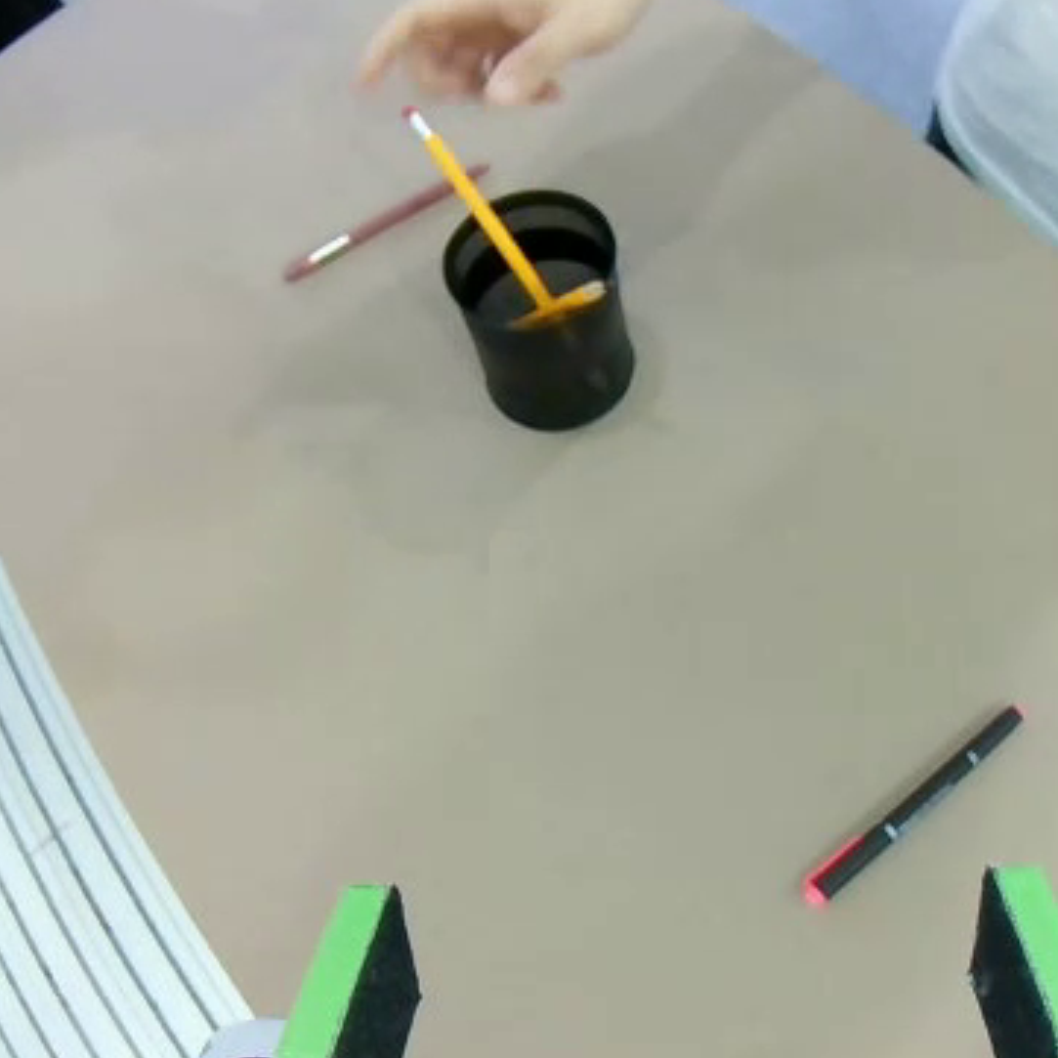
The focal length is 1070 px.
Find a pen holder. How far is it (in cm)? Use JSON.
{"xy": [555, 376], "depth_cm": 51.3}
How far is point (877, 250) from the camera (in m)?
0.587
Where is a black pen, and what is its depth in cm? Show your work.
Pixel: (948, 778)
Opposite edges: (807, 897), (1019, 712)
Span in pixels = sqrt((1019 - 807)^2 + (897 - 712)^2) = 281 px
Actual span ≈ 13.2 cm
Depth = focal length * actual span / span in pixels = 1070 * 13.2 / 281 = 50.3 cm
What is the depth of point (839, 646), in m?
0.509
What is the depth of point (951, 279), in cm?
57.9
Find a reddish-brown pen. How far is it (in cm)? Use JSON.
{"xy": [347, 238], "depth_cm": 60.7}
